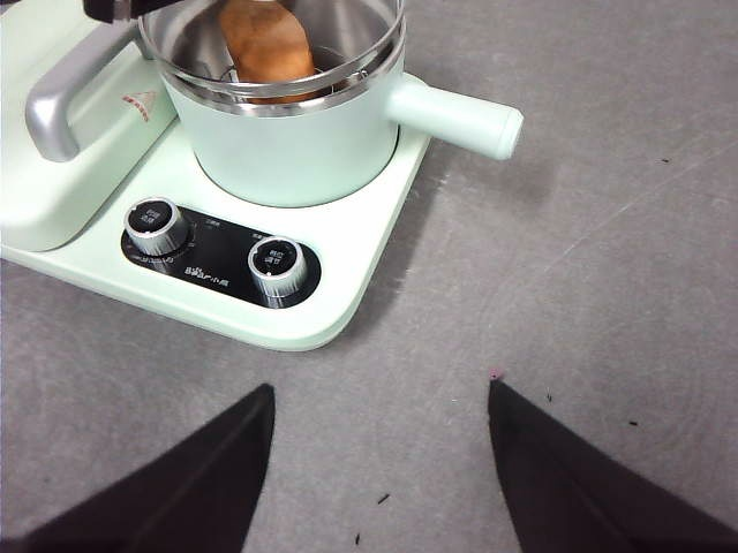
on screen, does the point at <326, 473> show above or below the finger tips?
below
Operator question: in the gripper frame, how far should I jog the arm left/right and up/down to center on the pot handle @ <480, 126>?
60 mm to the right, then 43 mm up
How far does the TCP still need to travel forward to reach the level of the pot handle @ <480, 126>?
218 mm
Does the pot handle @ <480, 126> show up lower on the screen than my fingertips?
no
